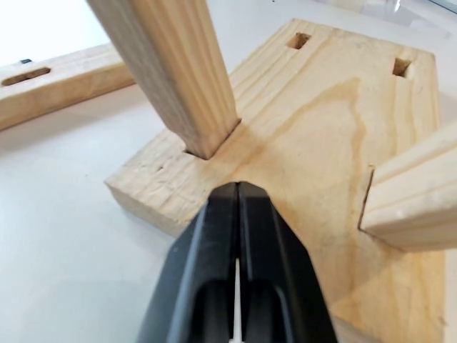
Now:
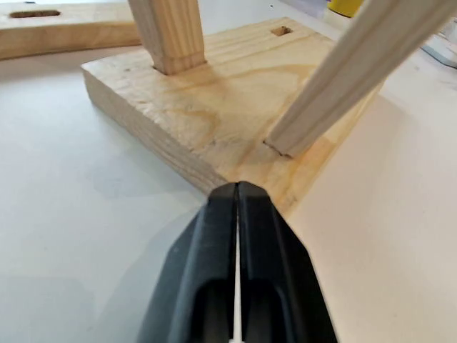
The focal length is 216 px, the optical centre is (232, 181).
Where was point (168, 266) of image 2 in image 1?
on the gripper
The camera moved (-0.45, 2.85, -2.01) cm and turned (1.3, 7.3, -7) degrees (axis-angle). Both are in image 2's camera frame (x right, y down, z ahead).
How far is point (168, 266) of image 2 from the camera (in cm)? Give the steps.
In image 1: it moves with the camera, so can't triangulate
Depth by eye ≈ 6.2 cm
